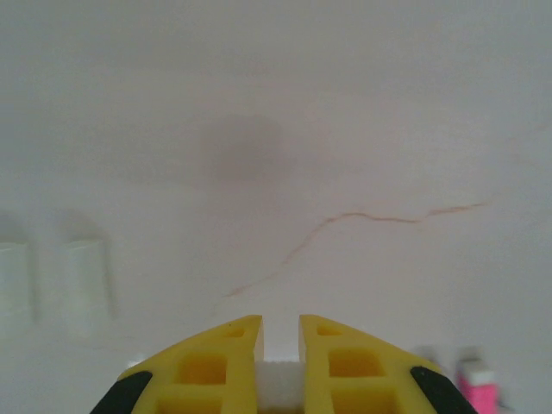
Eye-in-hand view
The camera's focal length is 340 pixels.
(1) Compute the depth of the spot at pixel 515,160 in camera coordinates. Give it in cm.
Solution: Close to 14.5cm.
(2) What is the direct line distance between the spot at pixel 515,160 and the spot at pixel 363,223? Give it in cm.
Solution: Approximately 7.2cm.
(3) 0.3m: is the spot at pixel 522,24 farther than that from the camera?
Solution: no
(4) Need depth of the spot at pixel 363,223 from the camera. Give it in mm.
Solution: 143mm from the camera.
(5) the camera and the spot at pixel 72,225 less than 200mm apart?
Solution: yes
